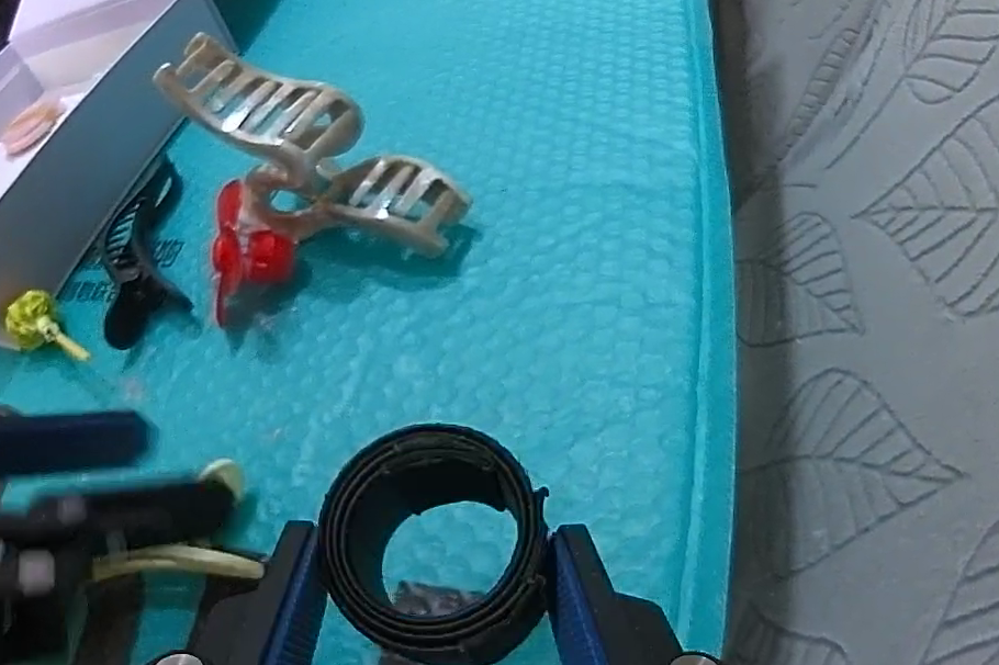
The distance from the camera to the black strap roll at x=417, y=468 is 11.8 centimetres.
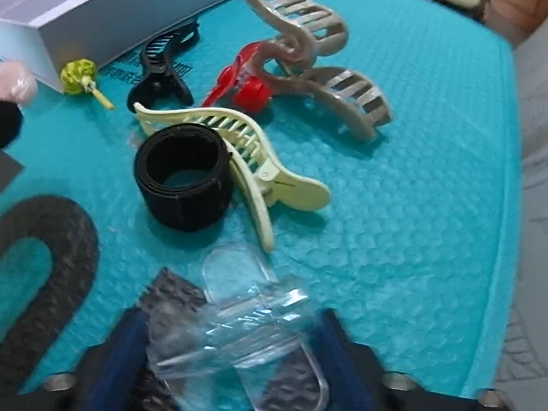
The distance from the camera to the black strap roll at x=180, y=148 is 14.8 centimetres.
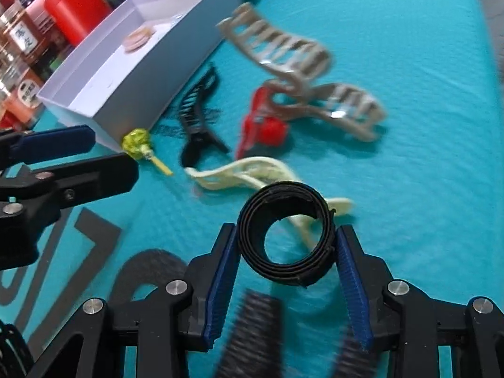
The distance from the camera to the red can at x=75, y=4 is 35.3 centimetres.
